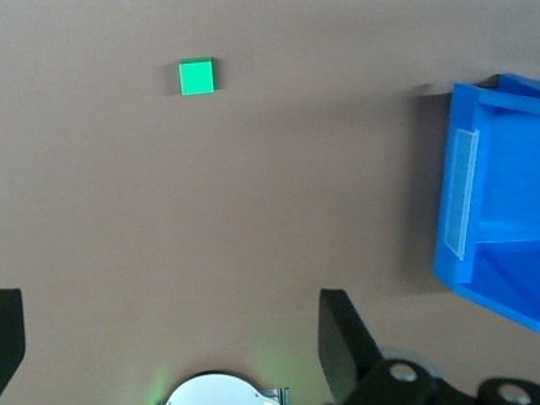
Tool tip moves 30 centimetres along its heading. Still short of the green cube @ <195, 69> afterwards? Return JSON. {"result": true}
